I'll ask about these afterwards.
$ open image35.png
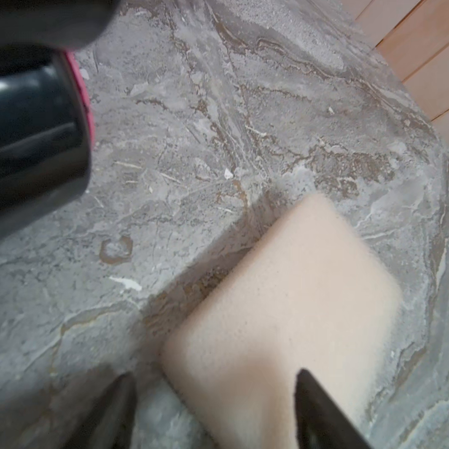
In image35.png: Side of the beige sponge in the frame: right.
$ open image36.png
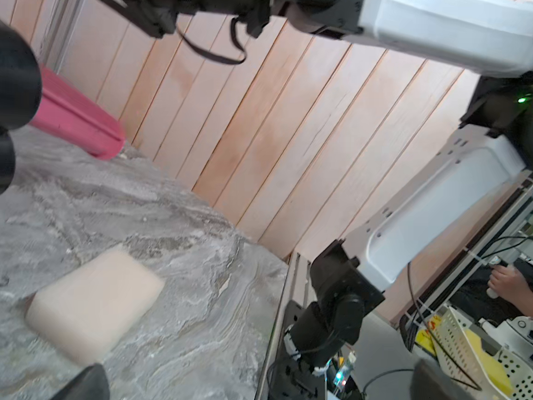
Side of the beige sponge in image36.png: left.
